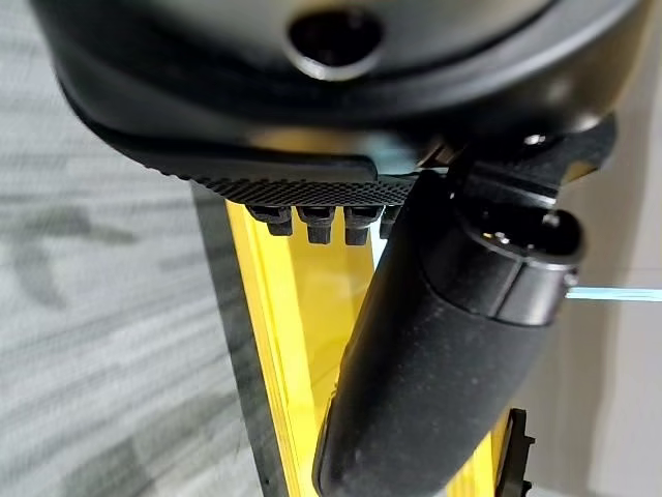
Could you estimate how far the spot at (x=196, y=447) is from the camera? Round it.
71 cm
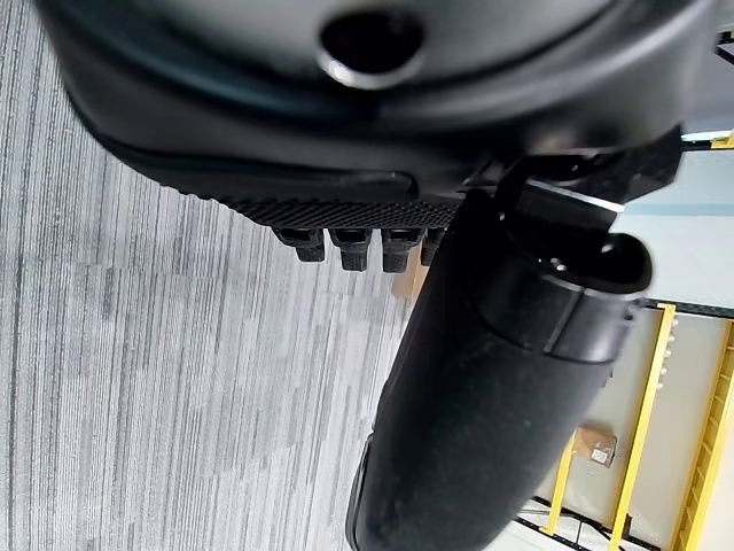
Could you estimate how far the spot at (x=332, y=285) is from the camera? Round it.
106 cm
